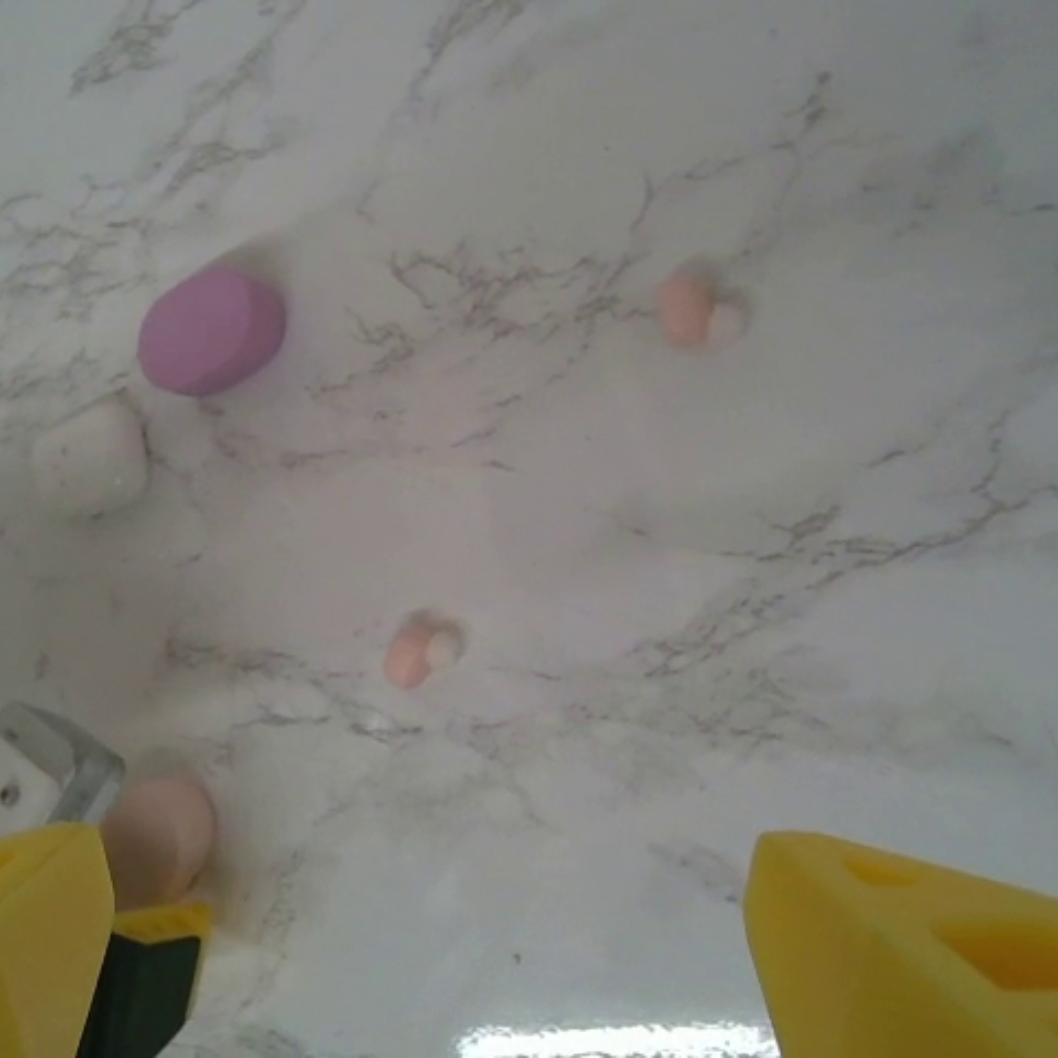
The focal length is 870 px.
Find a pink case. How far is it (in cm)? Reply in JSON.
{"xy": [162, 836], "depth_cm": 32.6}
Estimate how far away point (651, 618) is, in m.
0.262
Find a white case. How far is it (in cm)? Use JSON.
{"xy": [89, 457], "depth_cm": 36.0}
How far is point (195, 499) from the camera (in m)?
0.357
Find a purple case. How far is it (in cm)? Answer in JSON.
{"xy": [212, 331], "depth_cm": 32.3}
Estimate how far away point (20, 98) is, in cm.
42.9
